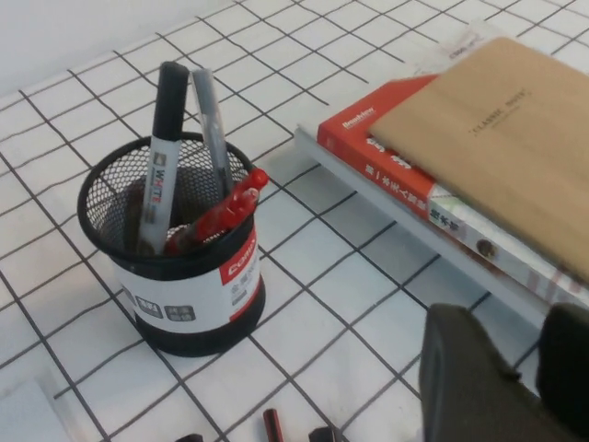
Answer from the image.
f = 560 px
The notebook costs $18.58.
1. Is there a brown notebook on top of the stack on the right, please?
Yes, there is.
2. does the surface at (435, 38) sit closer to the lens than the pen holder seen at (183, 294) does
No
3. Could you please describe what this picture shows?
A black mesh cup holding pens and markers stands on a white surface with a black grid pattern, near a stack of books topped by a brown notebook, with dark gripper fingers at the lower right.
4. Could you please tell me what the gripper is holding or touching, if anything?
The gripper does not appear to be holding anything.
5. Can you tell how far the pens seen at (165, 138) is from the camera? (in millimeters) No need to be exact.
294
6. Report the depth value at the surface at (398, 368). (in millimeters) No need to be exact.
322
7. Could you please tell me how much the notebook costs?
The notebook costs $18.58.
